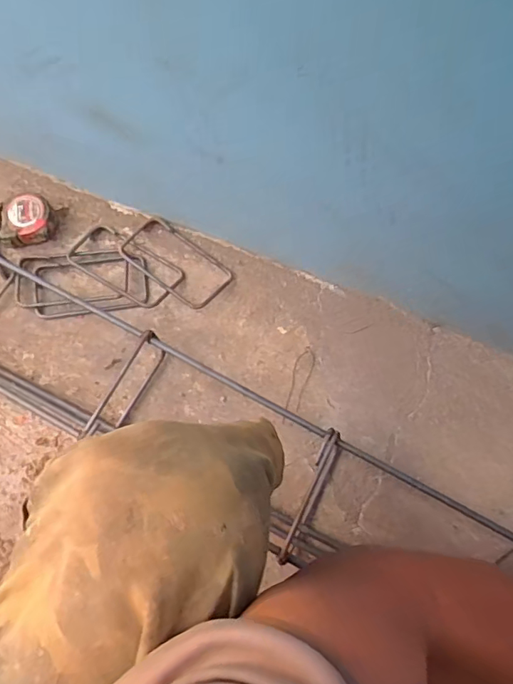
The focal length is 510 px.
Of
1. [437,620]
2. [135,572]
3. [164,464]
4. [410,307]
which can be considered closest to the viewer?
[135,572]

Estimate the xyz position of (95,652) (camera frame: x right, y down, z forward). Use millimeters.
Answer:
(-67, 129, 210)

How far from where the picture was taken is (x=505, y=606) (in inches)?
11.35

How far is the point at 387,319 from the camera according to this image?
2.168 ft

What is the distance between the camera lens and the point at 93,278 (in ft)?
2.280

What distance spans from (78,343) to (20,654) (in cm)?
48.4

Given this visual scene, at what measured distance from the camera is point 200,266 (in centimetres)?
69.7

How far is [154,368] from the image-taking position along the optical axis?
651 mm

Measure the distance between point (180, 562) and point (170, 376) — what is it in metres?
0.445

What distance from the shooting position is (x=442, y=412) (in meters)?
0.641

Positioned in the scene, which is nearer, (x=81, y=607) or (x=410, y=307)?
(x=81, y=607)

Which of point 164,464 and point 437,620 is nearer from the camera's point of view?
point 164,464

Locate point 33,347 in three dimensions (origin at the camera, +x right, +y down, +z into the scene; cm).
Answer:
(-29.2, 0.7, 66.5)

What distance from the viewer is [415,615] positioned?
0.266 m

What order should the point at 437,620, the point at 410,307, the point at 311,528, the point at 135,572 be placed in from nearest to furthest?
the point at 135,572 < the point at 437,620 < the point at 311,528 < the point at 410,307

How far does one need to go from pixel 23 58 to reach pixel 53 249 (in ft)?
0.919

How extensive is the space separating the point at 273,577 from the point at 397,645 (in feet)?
1.232

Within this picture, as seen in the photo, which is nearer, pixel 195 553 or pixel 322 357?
pixel 195 553

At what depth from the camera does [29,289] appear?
68.4cm

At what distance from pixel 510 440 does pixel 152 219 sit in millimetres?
557

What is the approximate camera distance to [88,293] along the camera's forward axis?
0.689m

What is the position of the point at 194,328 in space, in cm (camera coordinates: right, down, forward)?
(-8.2, -1.8, 67.1)

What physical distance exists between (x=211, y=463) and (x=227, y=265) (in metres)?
0.495
